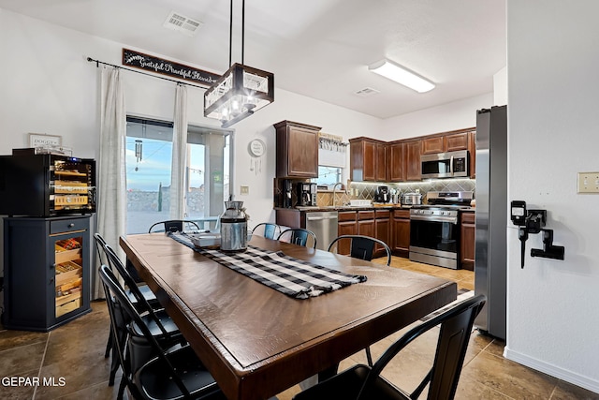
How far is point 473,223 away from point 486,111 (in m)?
2.41

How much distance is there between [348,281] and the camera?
119 cm

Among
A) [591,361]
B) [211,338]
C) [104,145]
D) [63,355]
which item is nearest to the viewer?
[211,338]

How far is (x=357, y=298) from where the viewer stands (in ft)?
3.34

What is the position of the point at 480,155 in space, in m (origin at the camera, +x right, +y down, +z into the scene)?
(1.54, -0.38, 2.45)

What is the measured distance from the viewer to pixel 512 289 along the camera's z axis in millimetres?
2002

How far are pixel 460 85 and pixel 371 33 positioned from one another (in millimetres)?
2227

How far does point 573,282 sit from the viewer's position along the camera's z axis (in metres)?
1.76

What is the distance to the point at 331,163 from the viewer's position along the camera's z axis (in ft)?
17.7

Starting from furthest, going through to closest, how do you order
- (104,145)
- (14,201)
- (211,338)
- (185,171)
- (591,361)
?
1. (185,171)
2. (104,145)
3. (14,201)
4. (591,361)
5. (211,338)

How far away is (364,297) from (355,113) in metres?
5.23

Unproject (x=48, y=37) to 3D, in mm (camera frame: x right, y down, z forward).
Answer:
(-2521, -1633, 2883)

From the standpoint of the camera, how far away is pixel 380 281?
1.23 metres

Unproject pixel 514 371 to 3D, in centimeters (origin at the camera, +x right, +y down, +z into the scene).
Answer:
(140, 112, 188)

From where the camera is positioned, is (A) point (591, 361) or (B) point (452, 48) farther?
(B) point (452, 48)

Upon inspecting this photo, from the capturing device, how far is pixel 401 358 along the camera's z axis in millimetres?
2035

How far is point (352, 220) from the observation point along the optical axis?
4812mm

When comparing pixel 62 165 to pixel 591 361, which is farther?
pixel 62 165

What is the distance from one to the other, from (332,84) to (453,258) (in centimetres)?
326

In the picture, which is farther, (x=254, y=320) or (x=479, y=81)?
(x=479, y=81)

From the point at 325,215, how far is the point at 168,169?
230 cm

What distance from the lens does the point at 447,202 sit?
5133 mm

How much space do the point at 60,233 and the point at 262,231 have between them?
7.81ft
